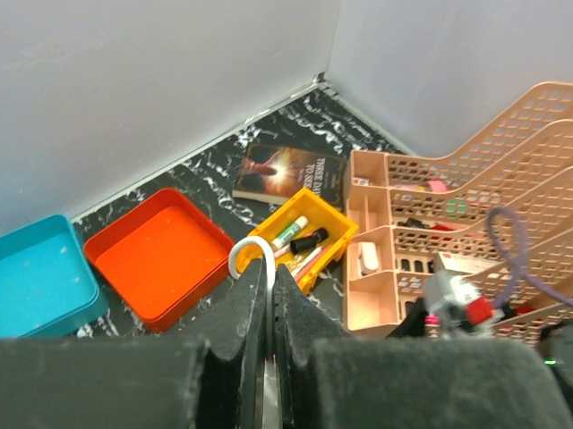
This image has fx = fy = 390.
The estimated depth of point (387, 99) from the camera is 34.9 in.
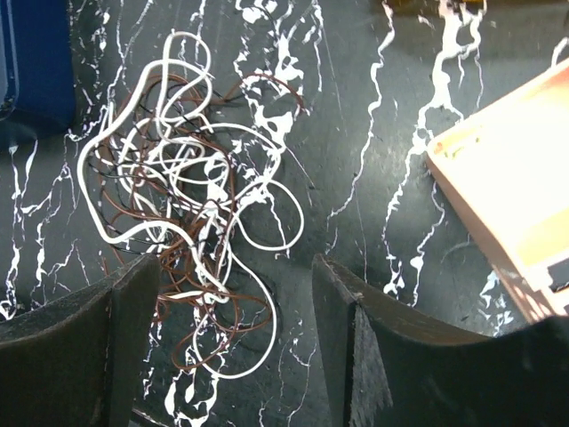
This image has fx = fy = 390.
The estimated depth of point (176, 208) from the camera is 11.3 in.
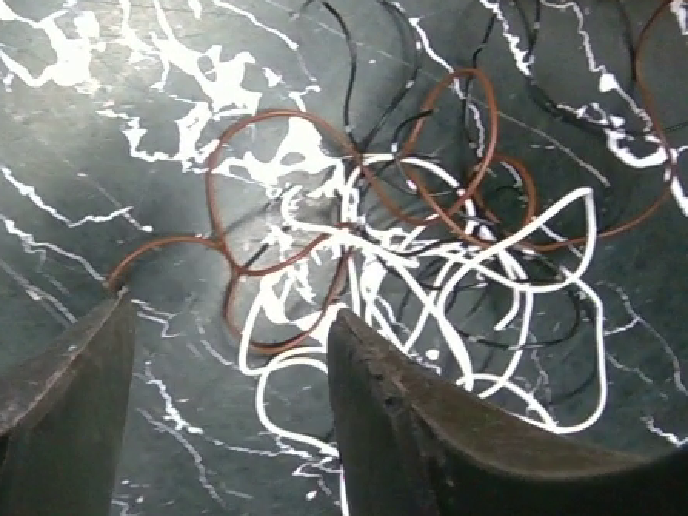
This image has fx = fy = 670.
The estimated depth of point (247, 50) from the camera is 8.8 in.
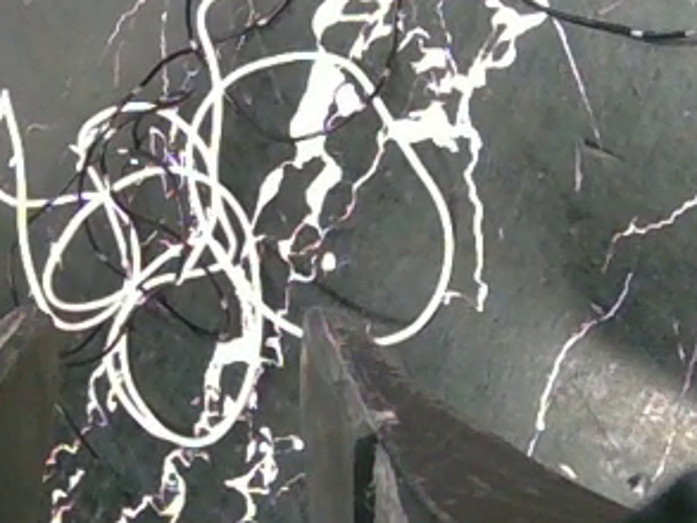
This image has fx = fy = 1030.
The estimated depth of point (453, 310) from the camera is 10.5 in.
